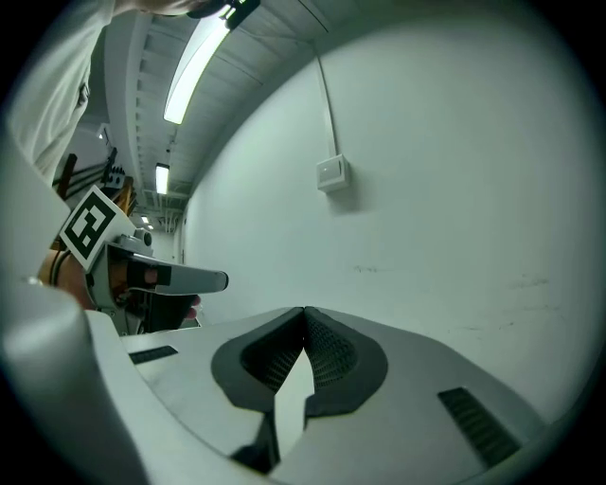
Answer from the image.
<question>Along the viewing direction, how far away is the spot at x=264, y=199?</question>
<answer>~0.640 m</answer>
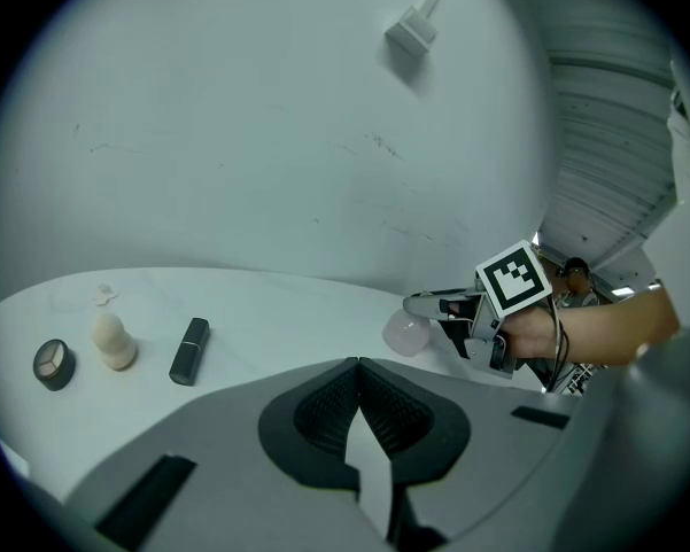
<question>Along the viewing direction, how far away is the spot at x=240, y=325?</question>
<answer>~0.213 m</answer>
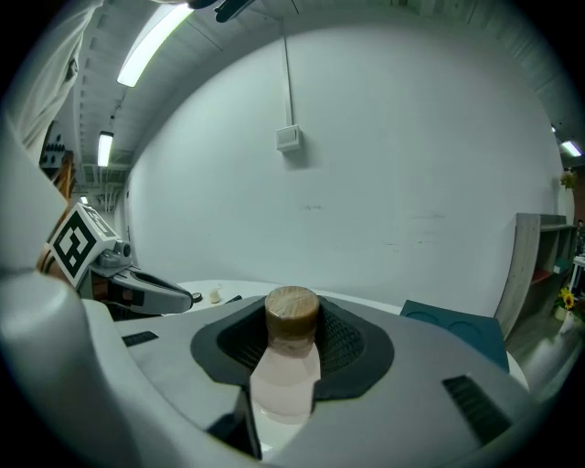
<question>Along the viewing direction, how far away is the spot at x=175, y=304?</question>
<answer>~0.130 m</answer>
